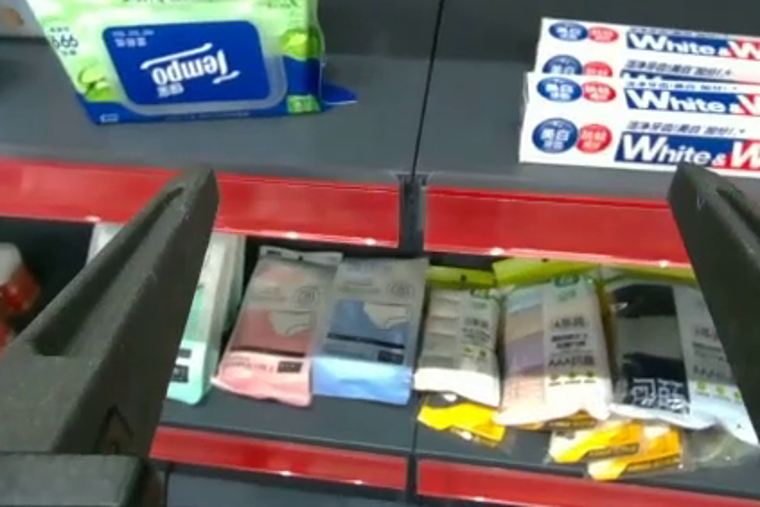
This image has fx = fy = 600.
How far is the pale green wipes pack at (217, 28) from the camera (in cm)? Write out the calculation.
Actual size: about 16.9 cm
Edge pixels: (44, 39), (319, 23)
Size in the image = sqrt((319 - 44)^2 + (39 - 23)^2) = 275 px
Distance from the camera = focal length * actual size / size in the image = 600 * 16.9 / 275 = 36.9 cm
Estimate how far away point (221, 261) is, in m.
0.70
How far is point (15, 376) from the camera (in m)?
0.08
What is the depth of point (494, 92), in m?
0.42
